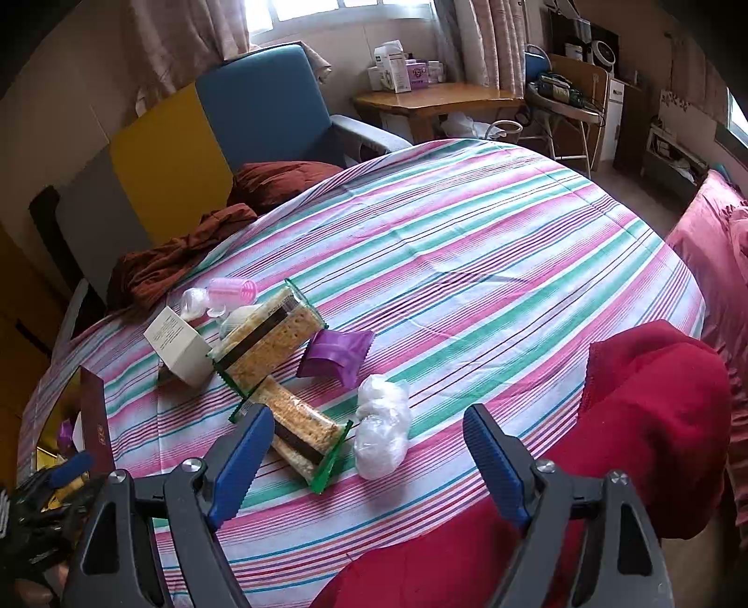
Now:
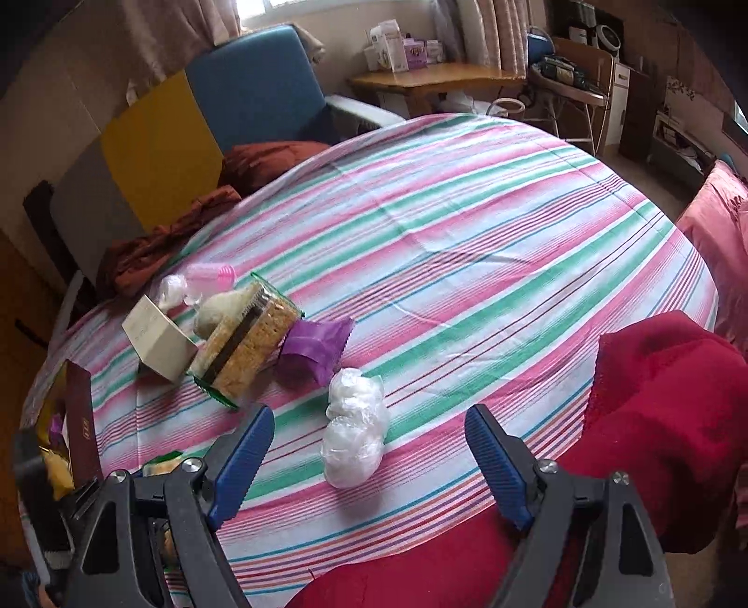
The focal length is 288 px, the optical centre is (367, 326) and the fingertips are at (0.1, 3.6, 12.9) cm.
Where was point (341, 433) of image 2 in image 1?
[373, 429]
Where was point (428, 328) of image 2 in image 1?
[440, 340]
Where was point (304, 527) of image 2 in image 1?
[337, 517]
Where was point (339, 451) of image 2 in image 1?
[371, 445]
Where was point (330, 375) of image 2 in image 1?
[355, 380]
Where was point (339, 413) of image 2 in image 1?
[370, 412]
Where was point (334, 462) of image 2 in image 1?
[366, 455]
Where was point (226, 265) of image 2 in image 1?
[249, 281]
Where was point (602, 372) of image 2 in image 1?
[592, 375]
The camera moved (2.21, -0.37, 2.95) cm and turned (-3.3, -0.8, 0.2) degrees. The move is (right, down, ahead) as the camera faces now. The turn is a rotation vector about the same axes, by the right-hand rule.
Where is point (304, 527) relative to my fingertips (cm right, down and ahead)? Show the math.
Match in image 1: (337, 517)
Lens distortion: too large to triangulate
Depth by eye ≈ 16.2 cm
Right of the camera ≈ -4.4 cm
Down from the camera ≈ 14.0 cm
Offset = (right, down, depth) - fingertips = (-4.4, 14.0, 16.2) - (0.1, 3.6, 12.9) = (-4.5, 10.4, 3.3) cm
If I closed now, would that point be between the fingertips? no
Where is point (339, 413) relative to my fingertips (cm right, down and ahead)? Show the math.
Match in image 1: (370, 412)
Lens distortion: small
Corrected for the turn = (370, 412) rotated by (3.3, 0.8, -0.2) degrees = (374, 394)
Disparity in x = 374 - 339 = 35 px
Pixels from centre = 374 - 367 = 7 px
Depth = (focal length × move right - pixels from centre × move ahead) / disparity = (288 × 2.21 - 7 × 2.95) / 35 = (636.48 - 20.65) / 35 = 615.83 / 35 = 17.6 cm
Right of the camera ≈ -1.8 cm
Down from the camera ≈ 5.5 cm
Offset = (right, down, depth) - fingertips = (-1.8, 5.5, 17.6) - (0.1, 3.6, 12.9) = (-1.9, 1.9, 4.7) cm
If I closed now, would that point be between the fingertips? no
